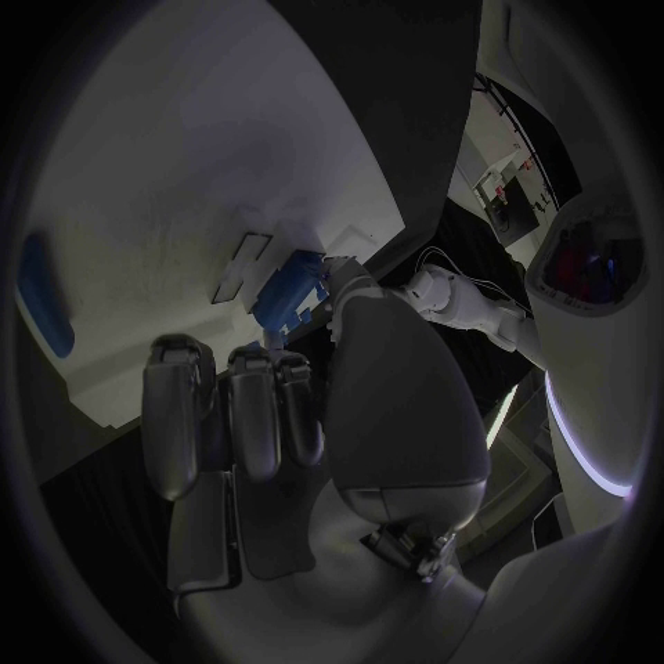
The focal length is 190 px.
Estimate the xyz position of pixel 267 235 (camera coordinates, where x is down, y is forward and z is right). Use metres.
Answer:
(-0.041, 0.092, -0.032)

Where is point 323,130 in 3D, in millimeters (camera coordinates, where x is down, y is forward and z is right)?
(-73, 65, -2)

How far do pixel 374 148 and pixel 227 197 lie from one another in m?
0.09

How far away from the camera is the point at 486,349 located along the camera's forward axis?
3.253 ft

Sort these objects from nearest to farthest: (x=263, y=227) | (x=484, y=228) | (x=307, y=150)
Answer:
(x=307, y=150), (x=263, y=227), (x=484, y=228)

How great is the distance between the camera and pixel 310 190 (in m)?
0.10

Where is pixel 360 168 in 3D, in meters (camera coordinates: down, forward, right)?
(-0.083, 0.100, 0.022)

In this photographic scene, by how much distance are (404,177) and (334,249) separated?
0.09 metres

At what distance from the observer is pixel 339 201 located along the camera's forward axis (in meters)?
0.12

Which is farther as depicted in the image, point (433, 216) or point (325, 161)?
point (433, 216)

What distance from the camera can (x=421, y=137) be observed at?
0.10m

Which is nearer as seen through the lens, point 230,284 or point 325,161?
point 325,161

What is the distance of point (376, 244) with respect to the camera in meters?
0.26

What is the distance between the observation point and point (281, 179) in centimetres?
7.7

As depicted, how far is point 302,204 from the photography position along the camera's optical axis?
0.10 metres

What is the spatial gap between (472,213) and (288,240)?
4.833 feet

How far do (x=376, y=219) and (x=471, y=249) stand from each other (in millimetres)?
1254

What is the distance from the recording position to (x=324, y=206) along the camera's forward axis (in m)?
0.12

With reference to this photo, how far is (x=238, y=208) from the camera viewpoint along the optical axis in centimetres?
7.6

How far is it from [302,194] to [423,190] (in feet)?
0.58

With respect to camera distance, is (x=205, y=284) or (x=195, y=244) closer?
(x=195, y=244)

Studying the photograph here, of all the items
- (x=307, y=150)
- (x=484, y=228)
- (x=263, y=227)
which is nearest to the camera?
(x=307, y=150)

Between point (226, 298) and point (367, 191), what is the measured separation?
4.80 inches
